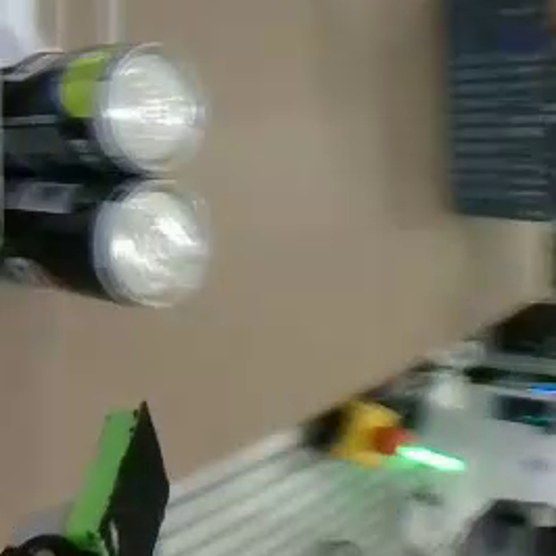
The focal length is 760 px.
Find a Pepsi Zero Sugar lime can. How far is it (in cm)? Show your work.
Position in the image: (128, 241)
Edge pixels: (82, 184), (82, 293)
Size in the image = 293 - 184 = 109 px
True size ~ 4.7 cm
Distance from the camera = focal length * true size / size in the image = 760 * 4.7 / 109 = 32.8 cm
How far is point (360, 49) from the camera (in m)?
0.722
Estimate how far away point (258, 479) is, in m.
0.792
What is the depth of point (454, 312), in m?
0.891
